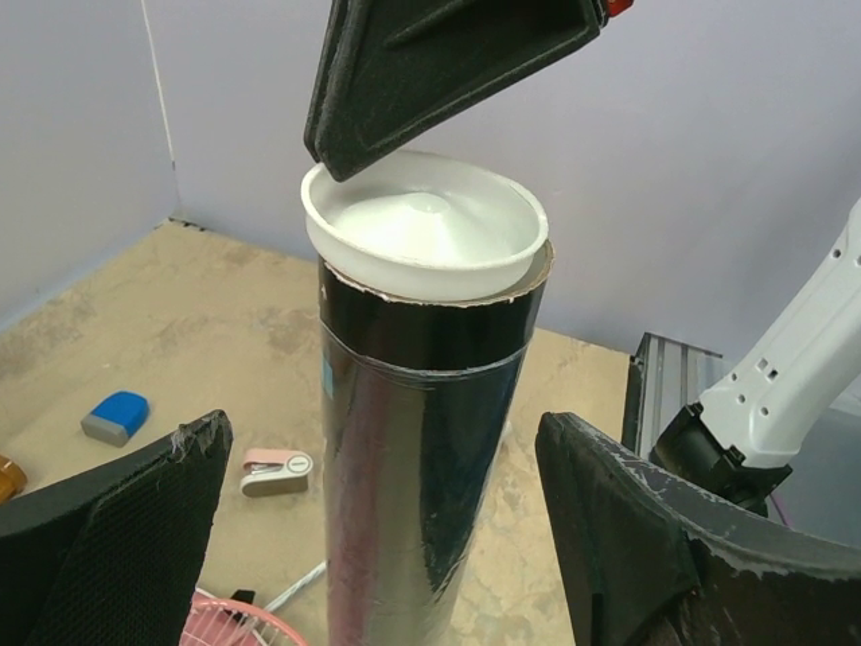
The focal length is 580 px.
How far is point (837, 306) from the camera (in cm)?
36.2
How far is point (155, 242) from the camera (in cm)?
83.2
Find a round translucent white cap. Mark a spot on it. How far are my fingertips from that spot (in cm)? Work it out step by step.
Where the fingertips would meet: pixel (396, 426), depth ≈ 14.8 cm
Round translucent white cap: pixel (428, 228), depth ≈ 16.0 cm
Forward = object depth − fingertip depth = 16.0 − 14.8 = 1.2 cm
Right of the fingertips ≈ 0.8 cm
Down from the fingertips ≈ -5.3 cm
Distance = √(forward² + right² + down²) = √(1.2² + 0.8² + (-5.3)²) = 5.5 cm
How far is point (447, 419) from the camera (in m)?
0.170
